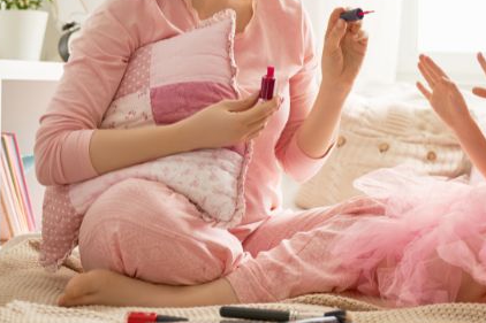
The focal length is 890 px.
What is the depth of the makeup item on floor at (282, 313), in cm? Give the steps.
Endpoints: (219, 312), (345, 317)
Real size ≈ 15.9 cm
Size in the image = √((345 − 219)² + (317 − 312)²) = 126 px
Distance = focal length × real size / size in the image = 890 × 15.9 / 126 = 112.3 cm
